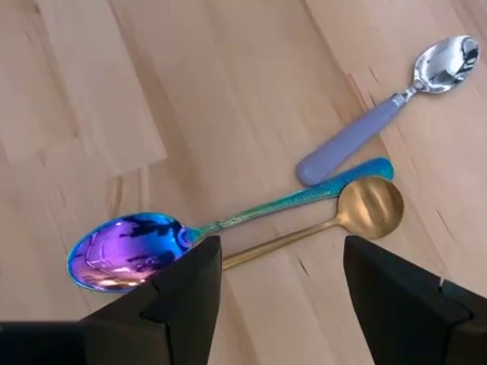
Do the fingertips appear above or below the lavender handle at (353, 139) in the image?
In the image, the fingertips are below the lavender handle at (353, 139).
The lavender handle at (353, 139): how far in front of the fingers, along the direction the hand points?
The lavender handle at (353, 139) is 13.7 centimeters ahead.
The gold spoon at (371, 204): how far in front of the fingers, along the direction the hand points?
The gold spoon at (371, 204) is 10.3 centimeters ahead.
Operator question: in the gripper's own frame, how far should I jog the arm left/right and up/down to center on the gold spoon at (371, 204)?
It's 6.1 centimeters right and 2.9 centimeters down in the gripper's frame.
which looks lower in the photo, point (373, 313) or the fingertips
In the photo, point (373, 313) appears lower than the fingertips.
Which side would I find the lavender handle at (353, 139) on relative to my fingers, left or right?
Right, I think.
